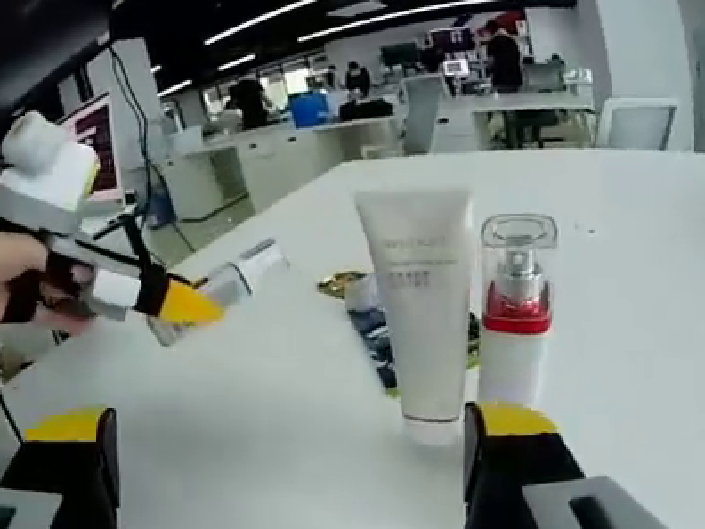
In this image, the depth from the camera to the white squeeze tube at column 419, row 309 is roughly 20 cm.
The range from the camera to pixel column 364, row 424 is 29 cm.
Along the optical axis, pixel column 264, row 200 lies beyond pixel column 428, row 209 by 294 cm.
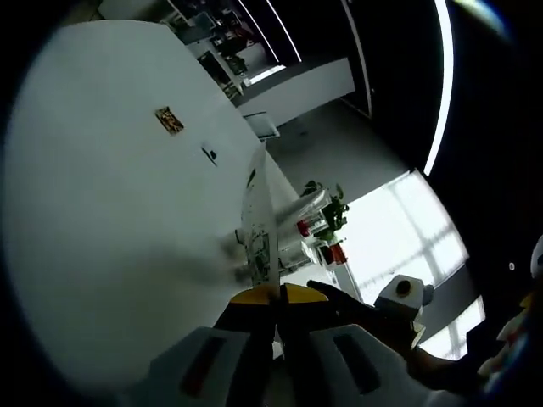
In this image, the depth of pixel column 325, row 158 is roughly 305 cm.
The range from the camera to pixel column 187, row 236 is 22 cm.
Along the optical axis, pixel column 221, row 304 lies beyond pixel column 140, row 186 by 4 cm.
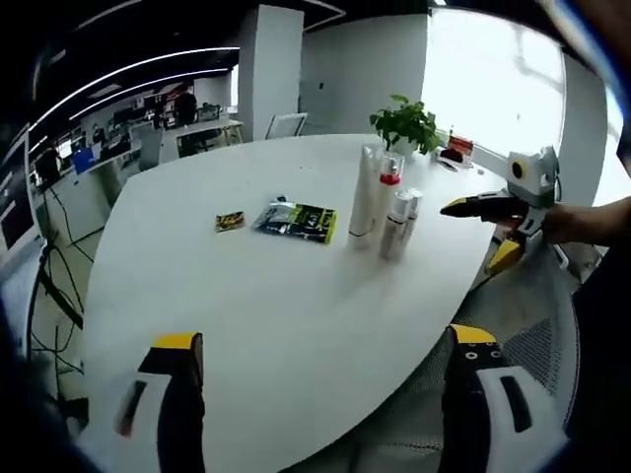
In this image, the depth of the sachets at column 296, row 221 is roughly 43 cm.
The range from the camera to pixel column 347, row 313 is 27 cm.
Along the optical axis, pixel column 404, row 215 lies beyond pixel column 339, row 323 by 5 cm.
